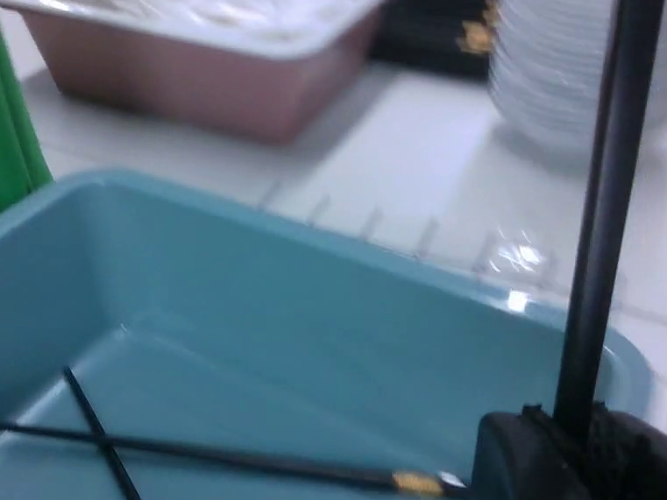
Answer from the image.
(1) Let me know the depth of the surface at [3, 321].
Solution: 39.0 centimetres
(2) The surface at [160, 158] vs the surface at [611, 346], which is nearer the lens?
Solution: The surface at [611, 346]
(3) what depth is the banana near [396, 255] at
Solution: Banana not found
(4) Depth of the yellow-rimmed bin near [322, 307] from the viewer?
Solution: No yellow-rimmed bin visible
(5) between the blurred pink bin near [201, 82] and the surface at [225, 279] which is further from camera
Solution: The blurred pink bin near [201, 82]
